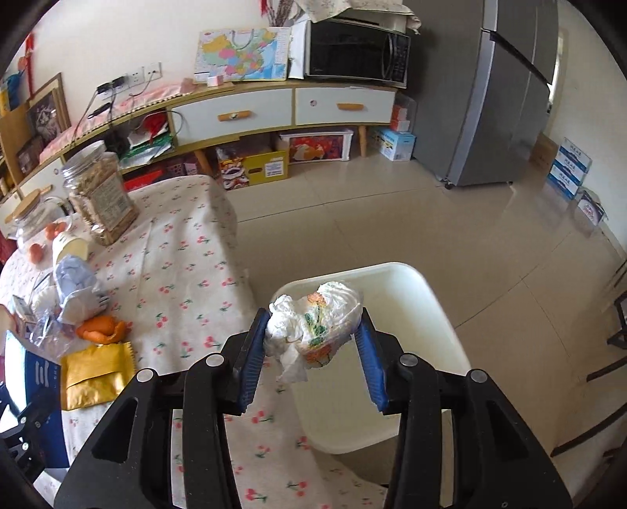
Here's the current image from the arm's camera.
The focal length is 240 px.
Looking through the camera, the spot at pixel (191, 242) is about 0.30 m away.
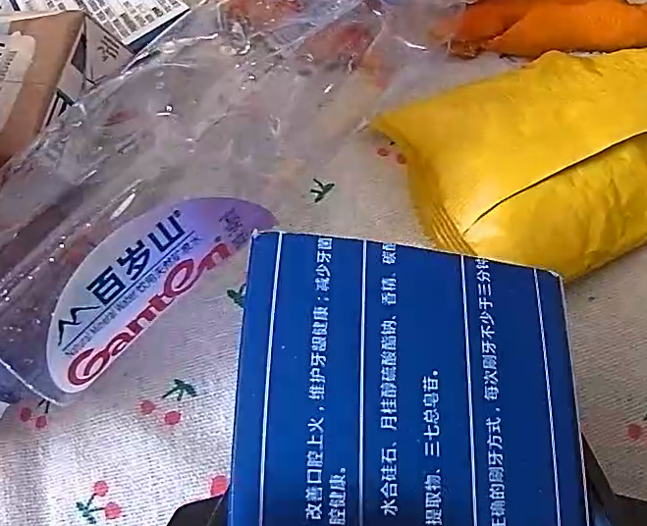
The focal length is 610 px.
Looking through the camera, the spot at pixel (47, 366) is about 0.12 m away.
